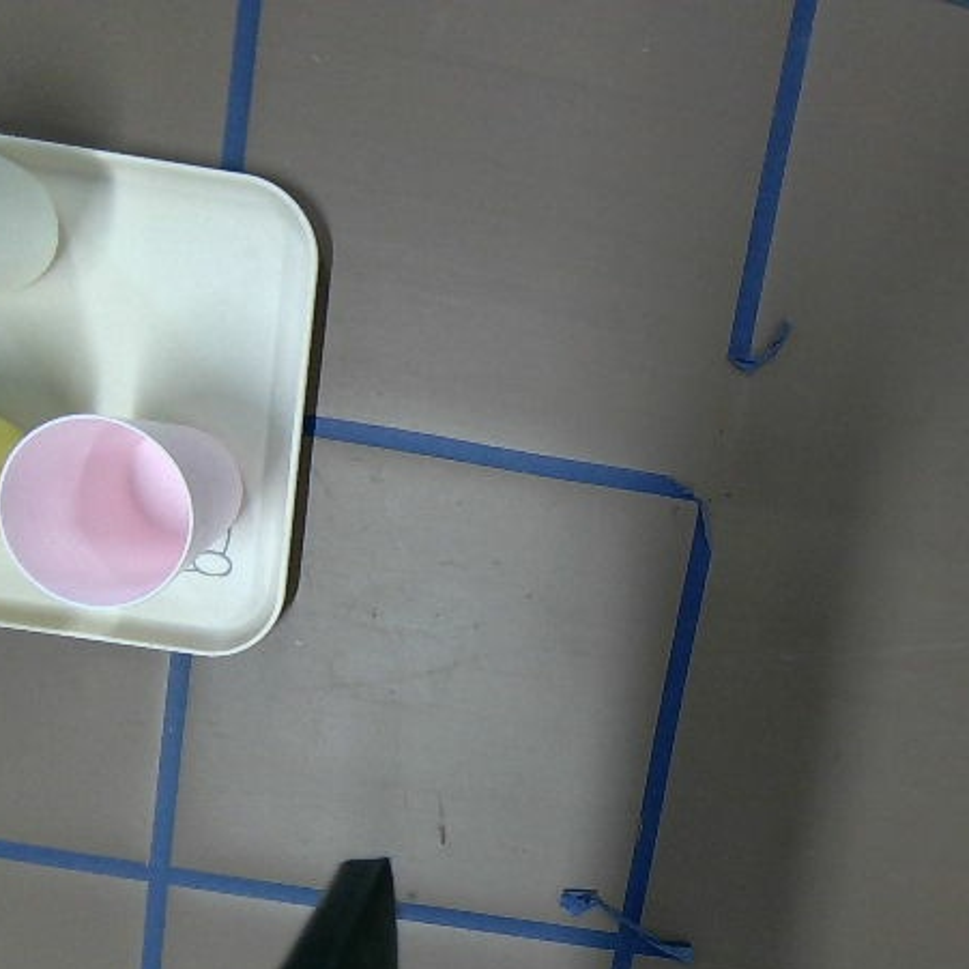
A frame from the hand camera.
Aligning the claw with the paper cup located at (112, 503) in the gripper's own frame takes 25.1 cm left and 3.1 cm up.
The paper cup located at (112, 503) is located 39.2 cm from the end effector's fingertips.
